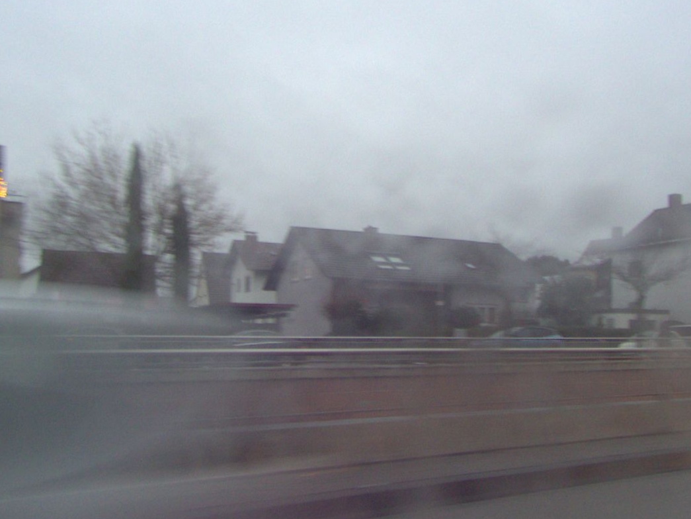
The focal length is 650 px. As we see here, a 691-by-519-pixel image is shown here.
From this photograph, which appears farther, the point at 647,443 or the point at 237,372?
the point at 647,443

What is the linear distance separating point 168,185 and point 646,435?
923 inches

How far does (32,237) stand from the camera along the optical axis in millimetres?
14400

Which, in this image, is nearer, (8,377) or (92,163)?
(8,377)

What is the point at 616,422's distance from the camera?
25.4 ft

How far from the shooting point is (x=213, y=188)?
26020 millimetres

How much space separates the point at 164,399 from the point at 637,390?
7.32 m

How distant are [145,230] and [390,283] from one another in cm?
1741

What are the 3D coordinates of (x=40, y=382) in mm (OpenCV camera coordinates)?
(-863, 331, 1785)

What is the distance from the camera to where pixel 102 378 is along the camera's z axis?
1846 mm

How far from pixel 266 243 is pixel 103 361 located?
57.7 meters

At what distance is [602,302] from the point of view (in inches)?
1917

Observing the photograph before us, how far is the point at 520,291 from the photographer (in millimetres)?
47092

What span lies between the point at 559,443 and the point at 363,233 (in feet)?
129

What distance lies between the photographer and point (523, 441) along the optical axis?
696 cm

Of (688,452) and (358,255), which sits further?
(358,255)

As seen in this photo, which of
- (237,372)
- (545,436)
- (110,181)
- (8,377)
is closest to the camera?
(8,377)

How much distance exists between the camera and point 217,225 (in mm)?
26365

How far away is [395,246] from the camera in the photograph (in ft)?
149

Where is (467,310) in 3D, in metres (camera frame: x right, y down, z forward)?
(7.63, 3.13, 40.93)

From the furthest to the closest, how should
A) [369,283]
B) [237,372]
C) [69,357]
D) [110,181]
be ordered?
[369,283] > [110,181] > [237,372] > [69,357]

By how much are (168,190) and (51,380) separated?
1056 inches

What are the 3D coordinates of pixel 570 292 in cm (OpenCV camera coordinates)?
(1429, 204, 4208)
